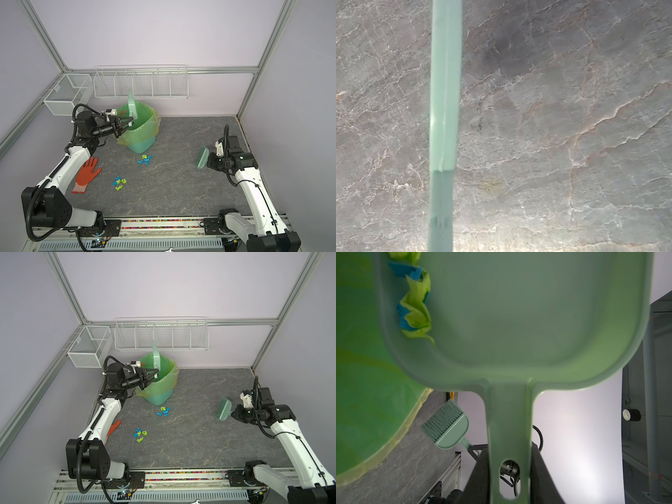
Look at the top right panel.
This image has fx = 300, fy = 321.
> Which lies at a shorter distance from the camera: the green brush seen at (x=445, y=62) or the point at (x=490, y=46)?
the green brush seen at (x=445, y=62)
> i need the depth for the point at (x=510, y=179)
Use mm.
274 mm
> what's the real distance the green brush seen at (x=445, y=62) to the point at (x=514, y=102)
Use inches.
6.9 in
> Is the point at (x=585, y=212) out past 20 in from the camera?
no
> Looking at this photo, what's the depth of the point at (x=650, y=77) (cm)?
25.0 cm
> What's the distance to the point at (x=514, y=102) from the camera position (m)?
0.270 m
